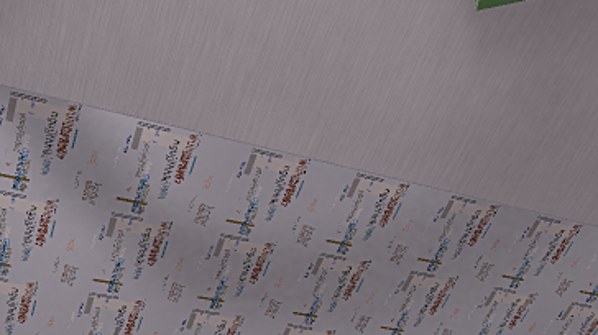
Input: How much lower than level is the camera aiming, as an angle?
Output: 55 deg
